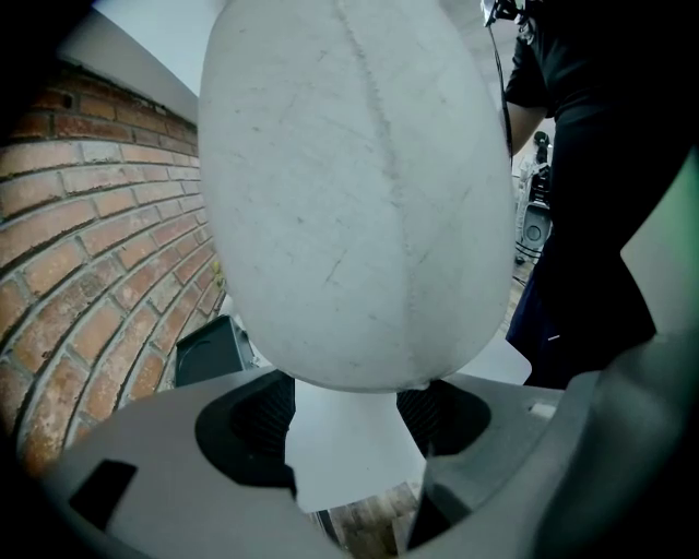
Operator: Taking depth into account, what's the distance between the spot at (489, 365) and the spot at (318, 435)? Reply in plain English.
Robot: From the spot at (489, 365) to the spot at (318, 435) it is 290 mm.
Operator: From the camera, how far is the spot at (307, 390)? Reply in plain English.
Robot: The spot at (307, 390) appears at a camera distance of 238 mm.
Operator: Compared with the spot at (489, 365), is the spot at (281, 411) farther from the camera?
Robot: Nope.
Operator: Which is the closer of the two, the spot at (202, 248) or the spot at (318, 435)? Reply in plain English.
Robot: Weighing the spot at (202, 248) against the spot at (318, 435) for camera distance, the nearer is the spot at (318, 435).
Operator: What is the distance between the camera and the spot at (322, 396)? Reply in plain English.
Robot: The spot at (322, 396) lies at roughly 228 mm from the camera.
